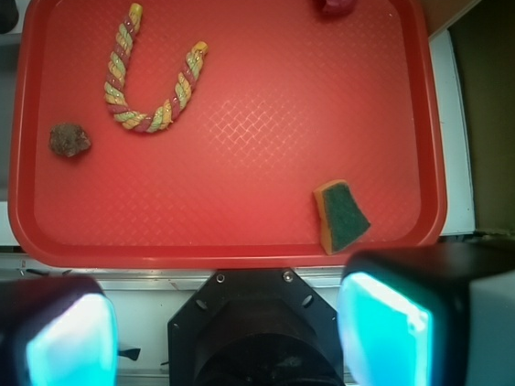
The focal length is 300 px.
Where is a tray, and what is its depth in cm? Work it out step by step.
Location: (309, 100)
Edges: (15, 115), (437, 115)
Size in the image = 437 - 15 = 422 px
True size ≈ 40.9 cm
Depth = focal length * true size / size in the image = 300 * 40.9 / 422 = 29.1 cm
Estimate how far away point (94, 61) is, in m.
0.295
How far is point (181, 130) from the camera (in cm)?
29.1
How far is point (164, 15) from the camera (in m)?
0.298
